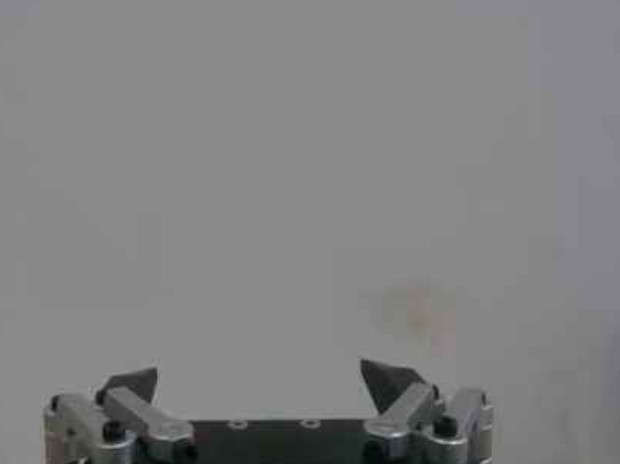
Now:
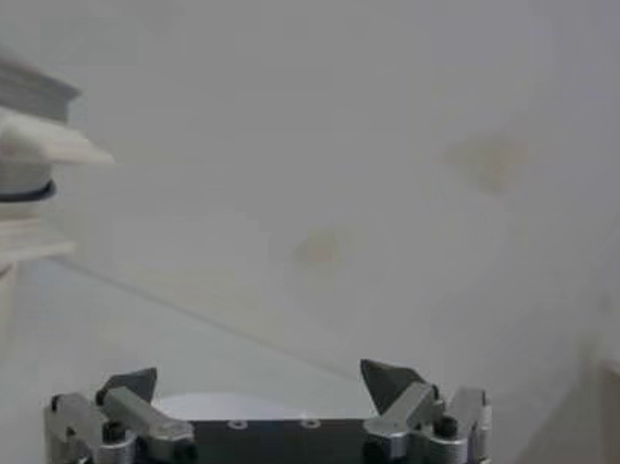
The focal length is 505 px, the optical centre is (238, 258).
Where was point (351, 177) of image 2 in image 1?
[276, 354]
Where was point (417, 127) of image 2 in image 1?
[327, 292]
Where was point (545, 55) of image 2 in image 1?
[427, 203]
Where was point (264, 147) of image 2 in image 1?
[184, 342]
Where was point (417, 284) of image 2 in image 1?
hidden
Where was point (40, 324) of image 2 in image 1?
out of view
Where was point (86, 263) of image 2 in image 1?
out of view
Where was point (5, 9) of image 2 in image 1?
out of view
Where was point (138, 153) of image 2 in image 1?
[60, 374]
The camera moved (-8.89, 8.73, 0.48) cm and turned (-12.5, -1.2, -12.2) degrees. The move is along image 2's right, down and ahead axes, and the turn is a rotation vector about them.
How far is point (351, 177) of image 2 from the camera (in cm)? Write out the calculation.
Same point in image 1: (276, 354)
Lens distortion: small
With the camera's turn undone = (276, 354) rotated by (12.5, 1.2, 12.2) degrees = (277, 250)
Parallax in x = 277 − 351 = -74 px
Pixels from centre = 277 − 238 = 39 px
Depth = (focal length × move right − pixels from centre × move ahead) ÷ parallax = (505 × (-8.89) − 39 × 0.48) ÷ (-74) = (-4489.45 − 18.72) ÷ (-74) = -4508.17 ÷ (-74) = 60.9 cm
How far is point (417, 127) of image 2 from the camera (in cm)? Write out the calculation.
Same point in image 1: (327, 292)
Lens distortion: small
With the camera's turn undone = (327, 292) rotated by (12.5, 1.2, 12.2) degrees = (341, 201)
Parallax in x = 341 − 417 = -76 px
Pixels from centre = 341 − 238 = 103 px
Depth = (focal length × move right − pixels from centre × move ahead) ÷ parallax = (505 × (-8.89) − 103 × 0.48) ÷ (-76) = (-4489.45 − 49.44) ÷ (-76) = -4538.89 ÷ (-76) = 59.7 cm
